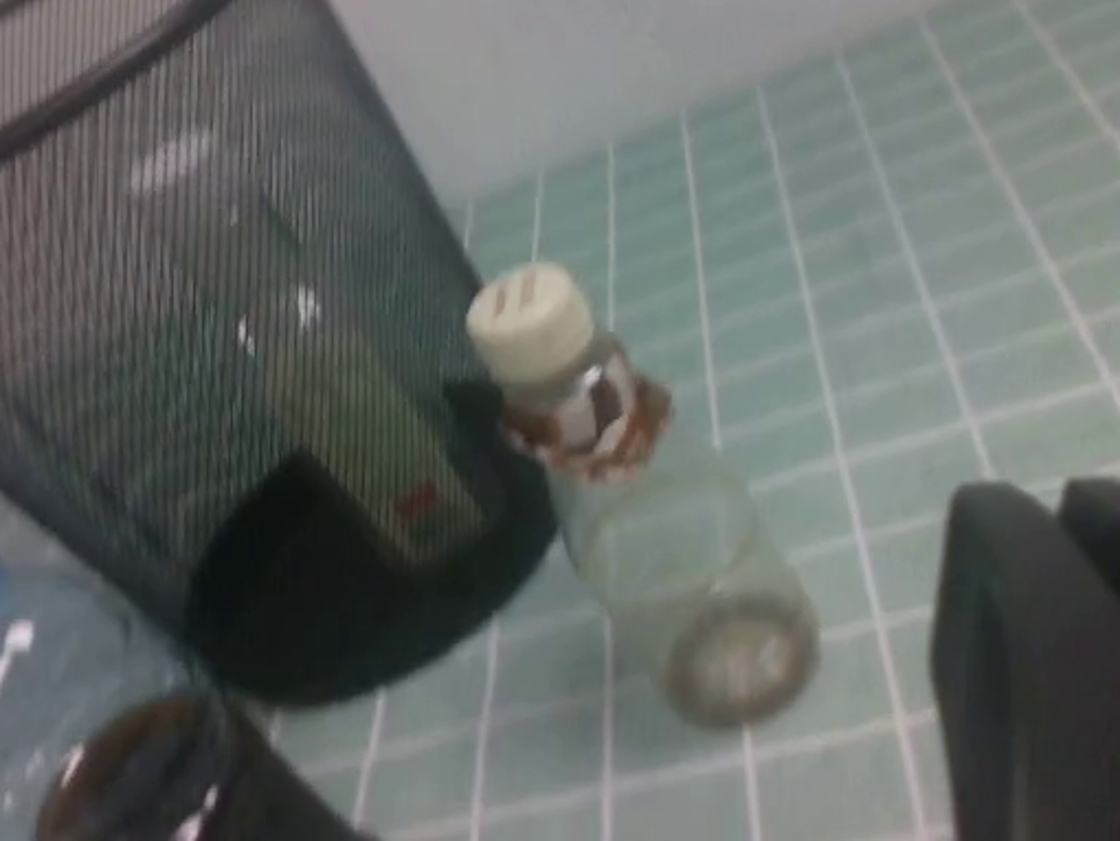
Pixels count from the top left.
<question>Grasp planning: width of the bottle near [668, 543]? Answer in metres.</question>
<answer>Around 0.052 m, I'd say.</answer>
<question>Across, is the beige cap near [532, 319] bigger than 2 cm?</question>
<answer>Yes.</answer>
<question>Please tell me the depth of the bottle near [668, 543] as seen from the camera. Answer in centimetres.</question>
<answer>Estimated at 39.8 cm.</answer>
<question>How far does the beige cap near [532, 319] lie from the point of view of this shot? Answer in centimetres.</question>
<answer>The depth is 36.2 cm.</answer>
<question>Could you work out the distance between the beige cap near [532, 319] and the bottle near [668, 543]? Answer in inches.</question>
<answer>roughly 3.4 in</answer>
